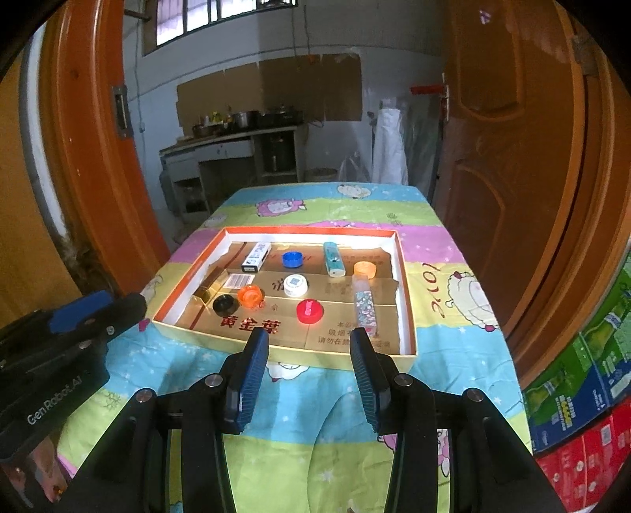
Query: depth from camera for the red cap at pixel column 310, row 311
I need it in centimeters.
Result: The red cap at pixel column 310, row 311 sits about 27.5 cm away.
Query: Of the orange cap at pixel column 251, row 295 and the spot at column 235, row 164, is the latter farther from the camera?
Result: yes
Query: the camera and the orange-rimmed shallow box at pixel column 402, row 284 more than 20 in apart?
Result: no
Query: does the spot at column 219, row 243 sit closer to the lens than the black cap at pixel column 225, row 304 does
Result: no
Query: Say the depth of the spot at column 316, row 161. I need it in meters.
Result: Close to 2.086 m.
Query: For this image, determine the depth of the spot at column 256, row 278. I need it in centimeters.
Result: 34.1 cm from the camera.
